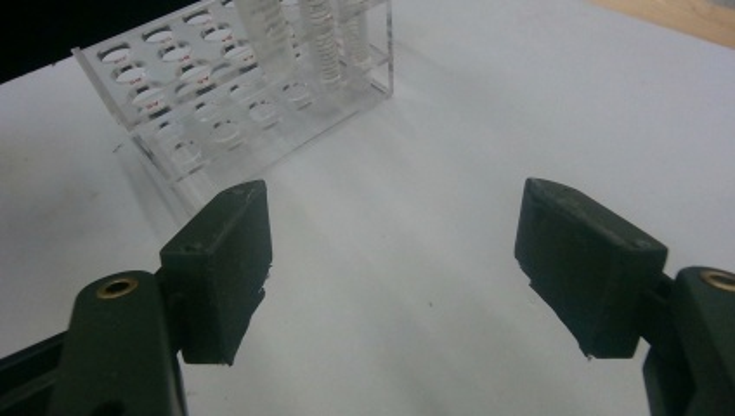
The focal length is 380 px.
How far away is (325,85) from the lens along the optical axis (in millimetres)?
230

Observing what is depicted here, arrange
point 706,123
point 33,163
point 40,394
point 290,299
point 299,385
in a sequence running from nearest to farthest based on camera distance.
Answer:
point 40,394 < point 299,385 < point 290,299 < point 706,123 < point 33,163

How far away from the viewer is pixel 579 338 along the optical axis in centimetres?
8.1

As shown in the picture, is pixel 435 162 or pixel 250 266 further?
pixel 435 162

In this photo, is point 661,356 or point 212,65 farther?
point 212,65

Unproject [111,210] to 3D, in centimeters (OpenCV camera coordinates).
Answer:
(-15.3, 0.2, 22.5)

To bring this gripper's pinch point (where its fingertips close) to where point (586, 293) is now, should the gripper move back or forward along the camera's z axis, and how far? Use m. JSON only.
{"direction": "back", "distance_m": 0.034}

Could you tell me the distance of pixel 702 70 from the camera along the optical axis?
25.0 centimetres

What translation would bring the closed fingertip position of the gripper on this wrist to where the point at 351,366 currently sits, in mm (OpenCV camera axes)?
(-16, 61, 49)

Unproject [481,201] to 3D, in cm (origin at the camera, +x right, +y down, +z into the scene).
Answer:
(6.2, -0.3, 20.5)

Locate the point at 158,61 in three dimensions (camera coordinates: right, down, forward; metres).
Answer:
(-0.105, -0.074, 0.189)

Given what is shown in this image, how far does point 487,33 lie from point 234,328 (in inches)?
11.85

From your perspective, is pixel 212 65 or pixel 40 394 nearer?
pixel 40 394

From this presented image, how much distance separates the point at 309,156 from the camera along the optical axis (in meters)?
0.24

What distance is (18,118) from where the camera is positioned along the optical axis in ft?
0.94

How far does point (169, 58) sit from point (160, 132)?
0.130 ft

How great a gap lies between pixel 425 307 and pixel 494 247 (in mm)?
48

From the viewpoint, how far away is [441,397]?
5.94 inches

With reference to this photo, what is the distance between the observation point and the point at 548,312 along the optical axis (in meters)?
0.17

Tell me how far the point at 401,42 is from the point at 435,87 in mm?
64

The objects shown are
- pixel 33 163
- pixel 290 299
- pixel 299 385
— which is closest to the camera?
pixel 299 385

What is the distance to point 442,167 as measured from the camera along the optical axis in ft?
0.73

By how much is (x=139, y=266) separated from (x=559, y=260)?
0.664 feet

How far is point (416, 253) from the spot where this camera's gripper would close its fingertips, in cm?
8.1

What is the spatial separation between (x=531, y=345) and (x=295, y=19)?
0.642ft

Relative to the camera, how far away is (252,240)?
0.09m

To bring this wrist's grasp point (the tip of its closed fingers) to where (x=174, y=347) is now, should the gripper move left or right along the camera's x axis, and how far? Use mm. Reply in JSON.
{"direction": "left", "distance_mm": 39}
